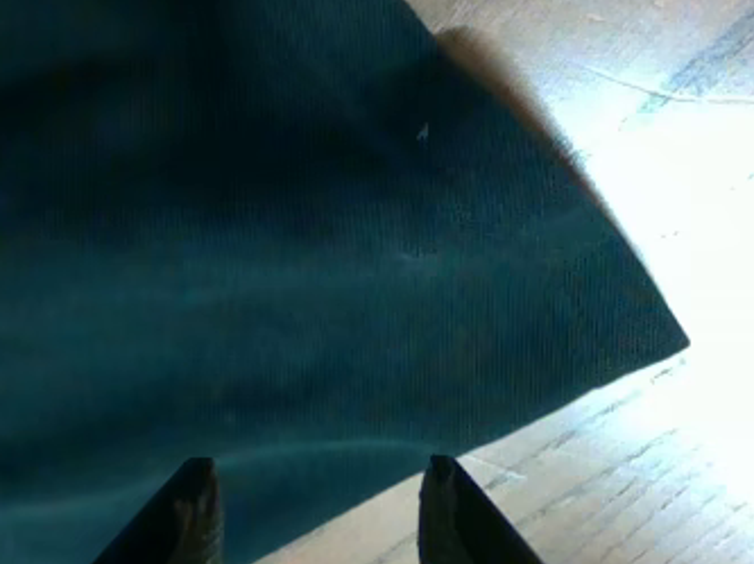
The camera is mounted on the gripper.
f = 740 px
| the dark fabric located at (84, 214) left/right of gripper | left |
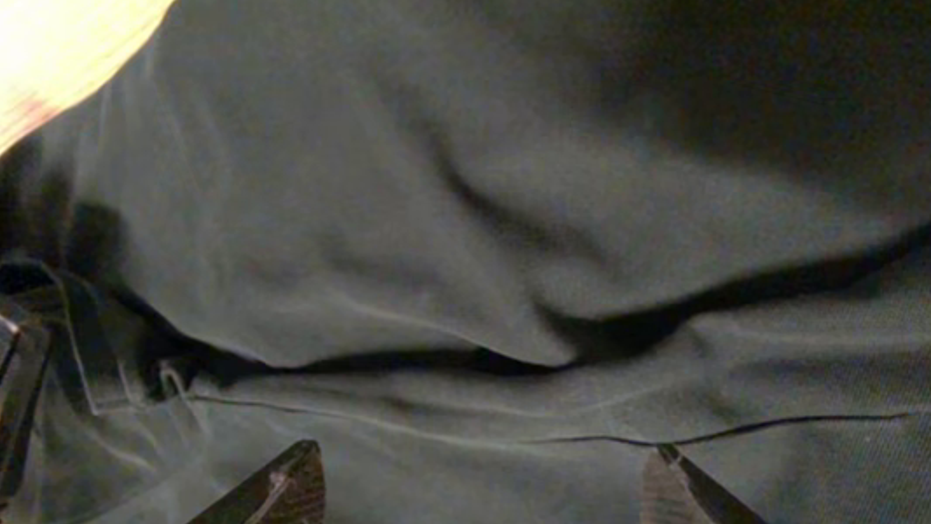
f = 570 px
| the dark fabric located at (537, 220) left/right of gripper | right |
